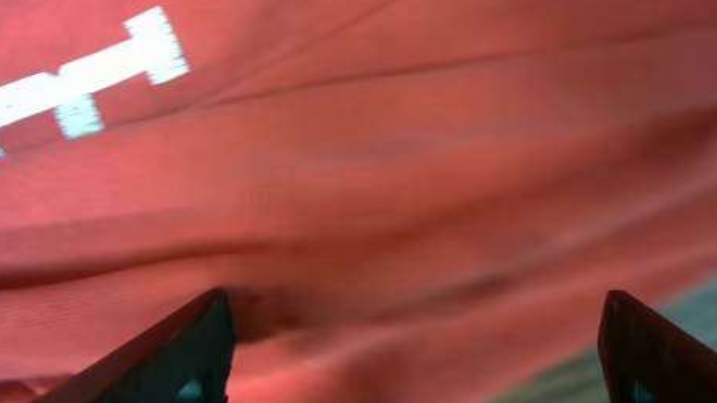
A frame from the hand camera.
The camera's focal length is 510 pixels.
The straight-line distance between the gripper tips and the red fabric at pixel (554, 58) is 3 in.
